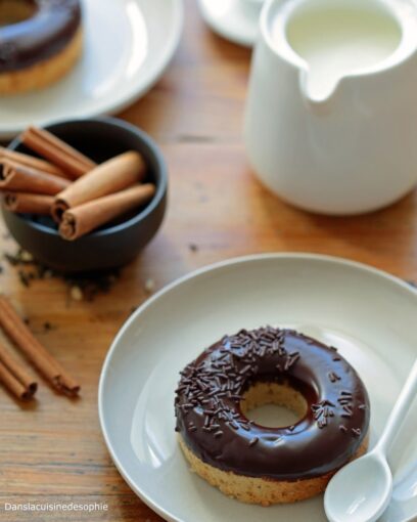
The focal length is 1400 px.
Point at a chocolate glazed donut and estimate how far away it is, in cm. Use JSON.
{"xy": [277, 378], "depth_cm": 58.2}
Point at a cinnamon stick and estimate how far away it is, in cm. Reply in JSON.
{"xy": [103, 211], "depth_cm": 63.0}
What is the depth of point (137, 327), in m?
0.615
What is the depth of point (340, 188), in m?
0.658
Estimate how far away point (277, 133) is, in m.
0.654
